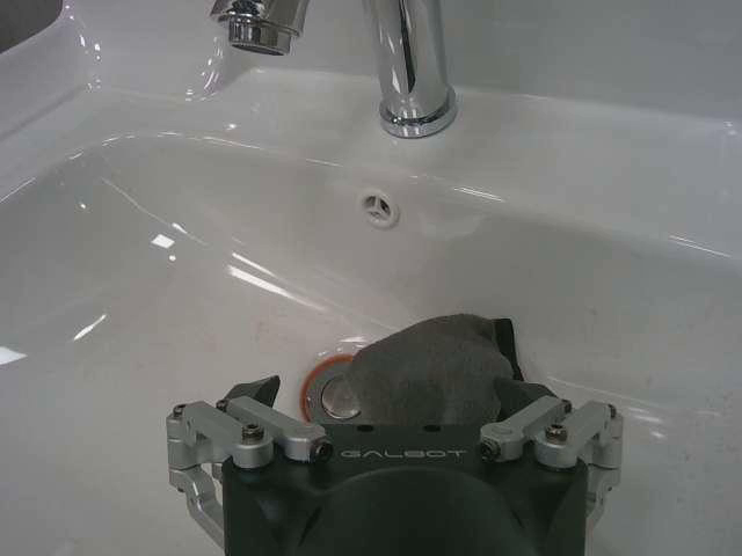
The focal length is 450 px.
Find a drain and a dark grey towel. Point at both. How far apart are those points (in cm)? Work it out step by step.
Drain: at (383, 213), depth ≈ 28.8 cm
Dark grey towel: at (431, 373), depth ≈ 25.6 cm
Difference across the image ≈ 9.9 cm
Depth difference = 28.8 - 25.6 = 3.2 cm
Total distance = √(difference across the image² + depth difference²) = √(9.9² + 3.2²) = 10.4 cm
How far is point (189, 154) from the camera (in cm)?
35.4
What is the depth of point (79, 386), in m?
0.360
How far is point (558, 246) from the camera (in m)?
0.238
